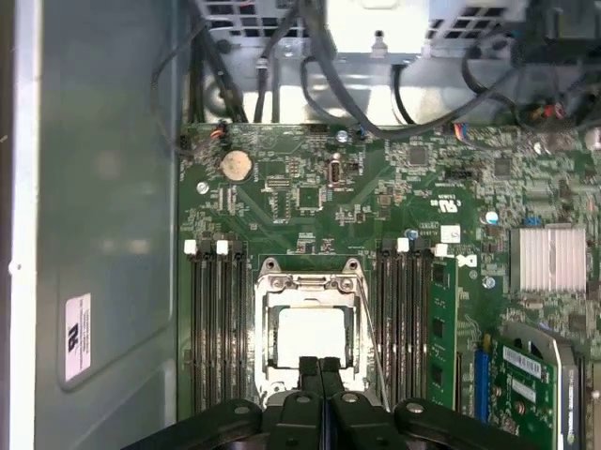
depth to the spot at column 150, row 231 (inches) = 8.4
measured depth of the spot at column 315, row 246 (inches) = 9.9
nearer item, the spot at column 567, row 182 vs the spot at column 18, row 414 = spot at column 18, row 414
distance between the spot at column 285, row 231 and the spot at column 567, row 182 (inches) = 7.7
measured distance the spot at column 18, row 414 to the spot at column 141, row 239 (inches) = 4.3
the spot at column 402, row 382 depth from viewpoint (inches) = 9.8
